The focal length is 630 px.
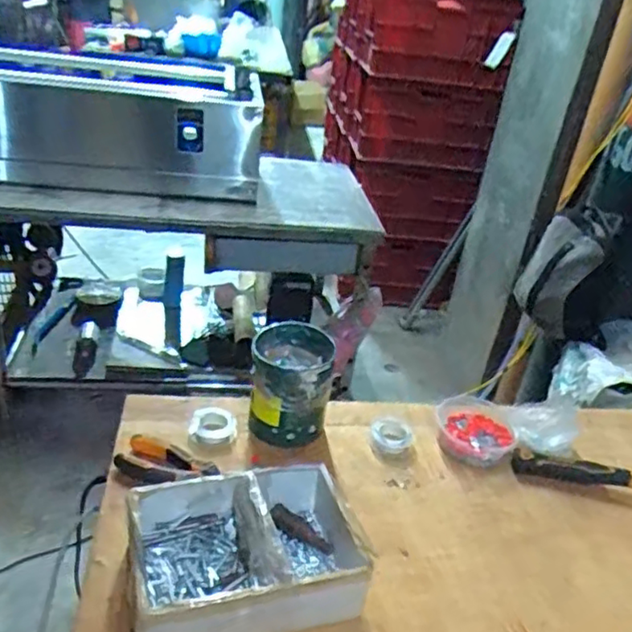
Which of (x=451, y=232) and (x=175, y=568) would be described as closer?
(x=175, y=568)

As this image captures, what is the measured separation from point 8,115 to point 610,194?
146.8cm

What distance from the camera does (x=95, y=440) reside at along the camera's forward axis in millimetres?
1822

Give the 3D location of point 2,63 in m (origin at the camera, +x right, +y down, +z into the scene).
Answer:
(-0.937, -0.752, 1.886)

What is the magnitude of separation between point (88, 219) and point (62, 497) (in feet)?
2.51

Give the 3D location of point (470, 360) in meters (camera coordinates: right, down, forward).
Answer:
(0.578, 0.167, 2.361)

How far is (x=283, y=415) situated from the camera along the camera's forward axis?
0.82m

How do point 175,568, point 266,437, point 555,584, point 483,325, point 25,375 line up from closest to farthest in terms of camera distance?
point 175,568, point 555,584, point 266,437, point 25,375, point 483,325

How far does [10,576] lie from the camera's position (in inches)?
58.04

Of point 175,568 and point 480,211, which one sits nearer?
point 175,568

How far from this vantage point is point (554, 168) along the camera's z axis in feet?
6.31

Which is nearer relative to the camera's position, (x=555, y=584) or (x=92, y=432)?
(x=555, y=584)

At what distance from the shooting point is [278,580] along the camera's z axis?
0.58 metres

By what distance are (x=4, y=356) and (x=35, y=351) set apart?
0.09 meters

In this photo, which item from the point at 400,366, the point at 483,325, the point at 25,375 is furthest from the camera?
the point at 400,366

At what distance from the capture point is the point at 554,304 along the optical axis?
1479mm

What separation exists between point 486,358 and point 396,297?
57.0 centimetres

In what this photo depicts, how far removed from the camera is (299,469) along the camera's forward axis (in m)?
0.71

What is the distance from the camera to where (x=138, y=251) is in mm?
2675

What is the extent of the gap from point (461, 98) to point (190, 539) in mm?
2371

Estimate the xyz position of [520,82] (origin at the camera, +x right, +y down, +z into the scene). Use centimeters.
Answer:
(64.3, -73.4, 198.7)

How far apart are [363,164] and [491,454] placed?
2017 millimetres

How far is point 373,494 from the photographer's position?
2.630 feet
